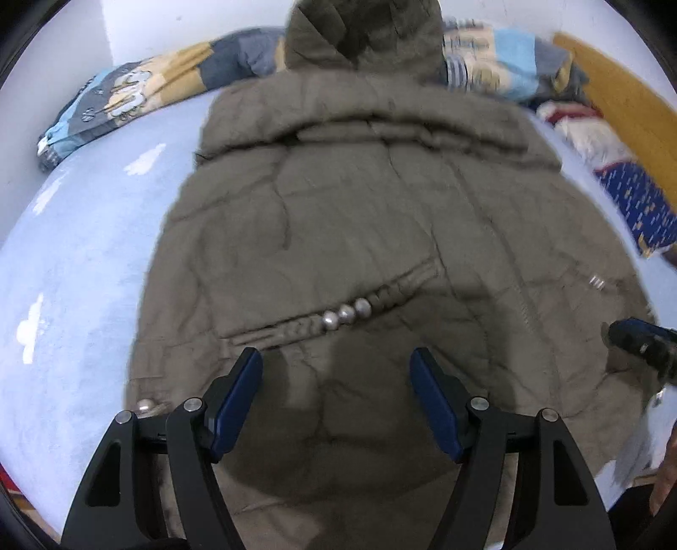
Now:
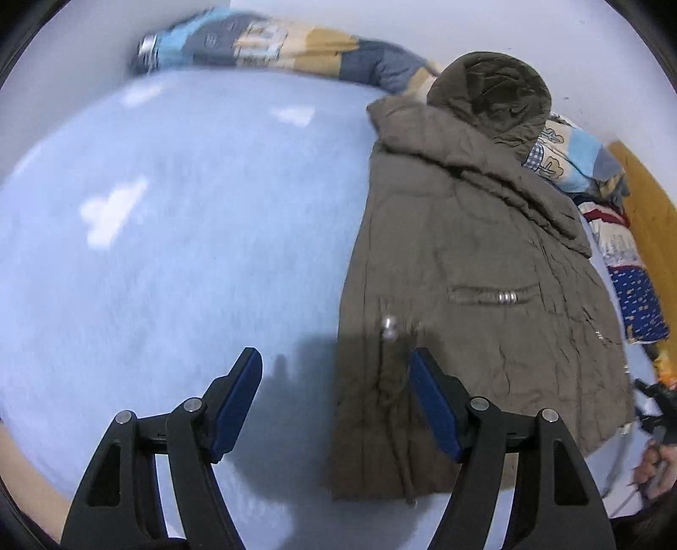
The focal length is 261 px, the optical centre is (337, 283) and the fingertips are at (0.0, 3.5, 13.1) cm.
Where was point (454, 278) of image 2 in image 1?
[226, 322]
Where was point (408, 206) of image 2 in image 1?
[184, 232]
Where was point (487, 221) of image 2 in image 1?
[323, 188]
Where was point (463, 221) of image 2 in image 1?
[264, 213]
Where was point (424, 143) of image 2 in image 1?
[234, 128]
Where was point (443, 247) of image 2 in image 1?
[217, 274]
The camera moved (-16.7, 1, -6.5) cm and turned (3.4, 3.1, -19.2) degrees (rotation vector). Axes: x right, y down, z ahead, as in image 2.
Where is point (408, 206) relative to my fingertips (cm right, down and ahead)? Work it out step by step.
Same point in image 1: (184, 232)
Lens distortion: too large to triangulate
Estimated depth ≈ 21.7 cm
Right of the camera ≈ 6.3 cm
Down from the camera ≈ -6.8 cm
Offset = (right, down, depth) - fingertips = (6.3, -6.8, 21.7) - (0.0, 3.5, 13.1) = (6.3, -10.3, 8.6) cm
Between the fingers? no
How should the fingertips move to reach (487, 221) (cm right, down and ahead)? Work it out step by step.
Same point in image 1: (323, 188)
Lens distortion: too large to triangulate
Estimated depth ≈ 24.6 cm
Right of the camera ≈ 16.4 cm
Down from the camera ≈ -6.8 cm
Offset = (right, down, depth) - fingertips = (16.4, -6.8, 24.6) - (0.0, 3.5, 13.1) = (16.4, -10.3, 11.5) cm
Between the fingers? no
